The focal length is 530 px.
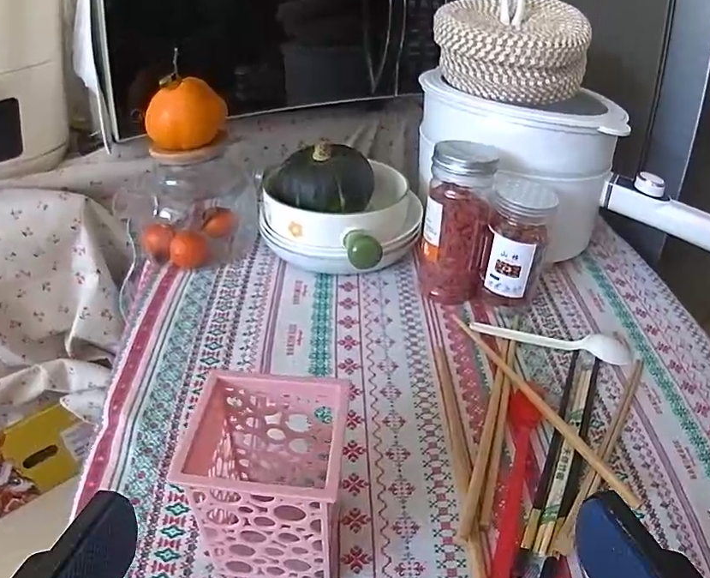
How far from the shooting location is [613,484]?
312mm

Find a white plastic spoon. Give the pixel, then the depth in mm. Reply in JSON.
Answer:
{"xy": [573, 346], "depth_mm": 453}

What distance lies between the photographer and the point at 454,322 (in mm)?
485

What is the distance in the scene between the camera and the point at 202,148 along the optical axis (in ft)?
1.626

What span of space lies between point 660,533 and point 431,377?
0.722 ft

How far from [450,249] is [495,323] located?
8.3 centimetres

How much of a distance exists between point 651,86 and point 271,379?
647mm

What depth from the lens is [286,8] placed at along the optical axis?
56.6cm

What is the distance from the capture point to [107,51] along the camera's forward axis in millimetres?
480

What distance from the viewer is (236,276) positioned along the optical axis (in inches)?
20.98

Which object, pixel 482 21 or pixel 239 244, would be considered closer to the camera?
pixel 482 21

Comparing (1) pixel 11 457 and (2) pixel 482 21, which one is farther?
(1) pixel 11 457

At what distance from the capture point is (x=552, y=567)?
27.0 centimetres

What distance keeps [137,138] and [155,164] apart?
7.6cm

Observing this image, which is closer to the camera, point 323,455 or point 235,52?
point 323,455

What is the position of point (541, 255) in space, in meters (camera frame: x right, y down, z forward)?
(0.170, -0.033, 0.461)

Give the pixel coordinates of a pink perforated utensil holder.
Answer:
[262, 472]

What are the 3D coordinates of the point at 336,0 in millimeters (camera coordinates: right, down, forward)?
(-24, -364, 591)

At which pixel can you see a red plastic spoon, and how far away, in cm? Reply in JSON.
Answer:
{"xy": [515, 487], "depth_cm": 32.1}

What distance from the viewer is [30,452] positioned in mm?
593
